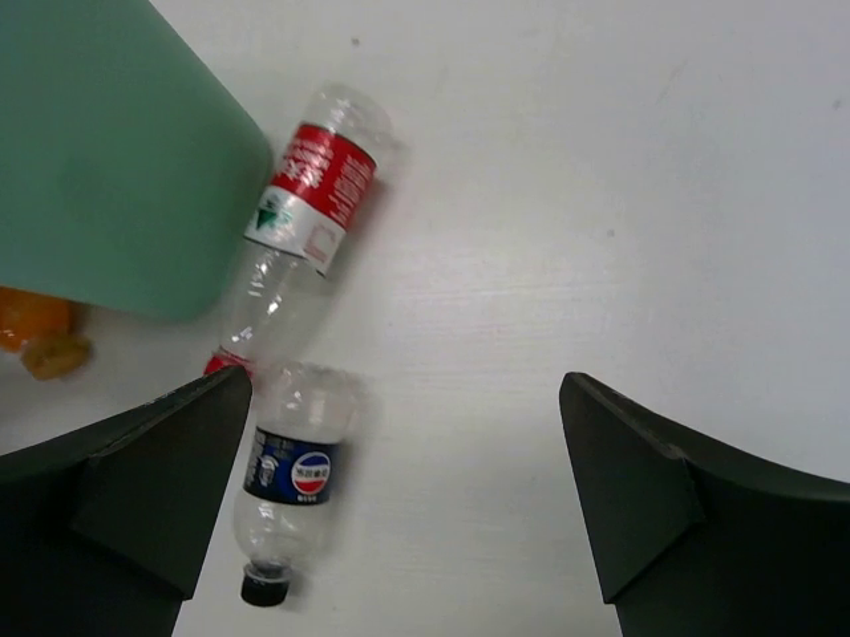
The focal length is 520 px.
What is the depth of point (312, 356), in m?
0.390
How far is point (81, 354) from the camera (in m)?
0.436
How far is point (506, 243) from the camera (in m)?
0.369
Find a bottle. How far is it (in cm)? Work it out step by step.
Location: (302, 218)
Endpoints: (251, 219), (334, 255)
Size in the image = √((334 − 251)² + (255 − 219)²) = 90 px
Physical size ≈ 6.0 cm
Distance from the camera = focal length × physical size / size in the image = 520 × 6.0 / 90 = 34.7 cm
